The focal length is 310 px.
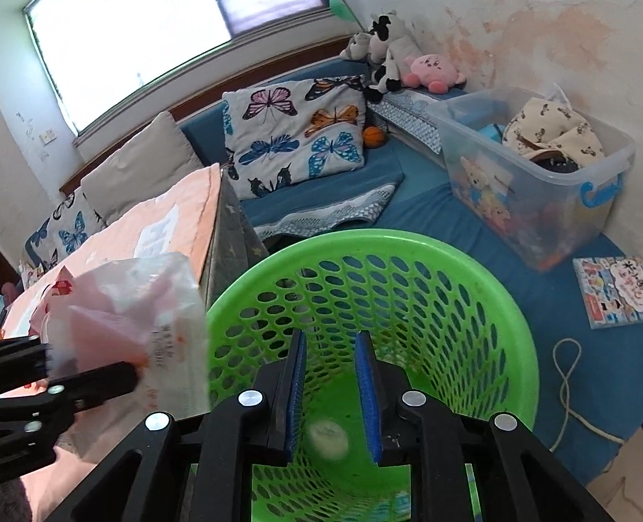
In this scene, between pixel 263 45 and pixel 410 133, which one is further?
pixel 263 45

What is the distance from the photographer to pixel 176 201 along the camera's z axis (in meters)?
0.539

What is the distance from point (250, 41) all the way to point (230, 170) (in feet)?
3.348

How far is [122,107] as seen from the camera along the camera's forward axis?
1.518m

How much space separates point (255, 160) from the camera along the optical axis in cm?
112.7

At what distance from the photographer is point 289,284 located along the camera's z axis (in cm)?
30.3

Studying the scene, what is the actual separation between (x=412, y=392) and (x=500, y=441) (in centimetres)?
3.1

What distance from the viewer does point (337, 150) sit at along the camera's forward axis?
3.391ft

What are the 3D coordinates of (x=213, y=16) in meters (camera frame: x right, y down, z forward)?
(-0.701, -1.566, 1.402)

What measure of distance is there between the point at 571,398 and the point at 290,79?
1366 millimetres

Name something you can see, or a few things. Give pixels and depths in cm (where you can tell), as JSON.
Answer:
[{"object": "picture book", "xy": [618, 289]}, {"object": "green perforated basket", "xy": [375, 260], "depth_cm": 28.7}]

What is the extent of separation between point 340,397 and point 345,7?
5.259 ft

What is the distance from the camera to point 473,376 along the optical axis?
0.244 meters

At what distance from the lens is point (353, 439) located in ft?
1.154

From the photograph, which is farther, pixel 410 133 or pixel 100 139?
pixel 100 139

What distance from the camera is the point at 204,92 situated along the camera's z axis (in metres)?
1.297

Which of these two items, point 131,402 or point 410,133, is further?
point 410,133

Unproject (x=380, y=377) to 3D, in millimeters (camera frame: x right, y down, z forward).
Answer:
(19, 37, 91)
